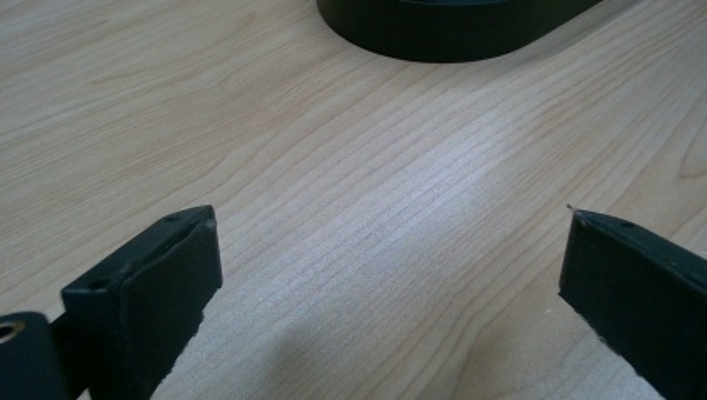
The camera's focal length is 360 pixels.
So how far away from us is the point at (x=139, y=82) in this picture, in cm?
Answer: around 19.3 centimetres
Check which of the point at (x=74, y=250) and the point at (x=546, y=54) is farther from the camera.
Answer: the point at (x=546, y=54)
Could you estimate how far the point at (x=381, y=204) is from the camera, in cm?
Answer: around 14.4 centimetres
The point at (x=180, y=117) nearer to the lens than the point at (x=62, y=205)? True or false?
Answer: false
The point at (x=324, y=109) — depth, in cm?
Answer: around 17.4 centimetres
